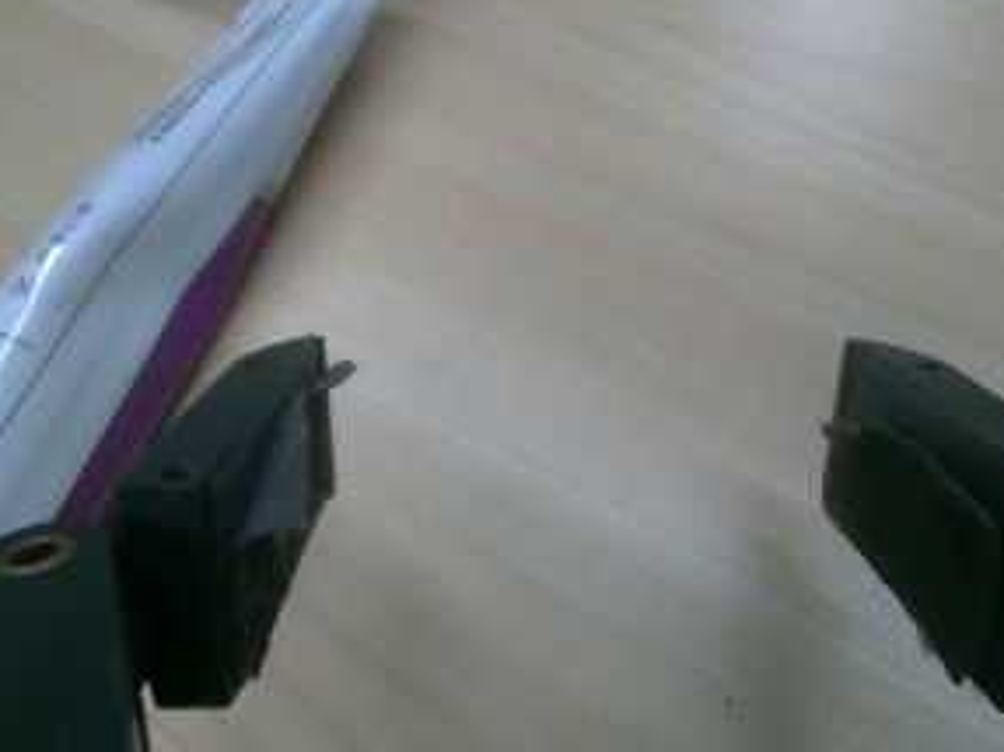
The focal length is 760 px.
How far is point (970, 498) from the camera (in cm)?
7.0
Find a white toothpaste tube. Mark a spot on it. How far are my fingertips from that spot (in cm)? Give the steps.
Where the fingertips would meet: pixel (569, 376), depth: about 11.2 cm
White toothpaste tube: pixel (12, 438), depth: about 11.1 cm
Ahead = object depth - fingertip depth = 11.1 - 11.2 = -0.1 cm
Right of the fingertips: about -8.2 cm
Down from the fingertips: about 0.9 cm
Straight-line distance = sqrt(ahead^2 + right^2 + down^2) = sqrt((-0.1)^2 + (-8.2)^2 + 0.9^2) = 8.2 cm
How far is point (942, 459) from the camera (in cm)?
7.5
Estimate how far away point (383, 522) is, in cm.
13.0
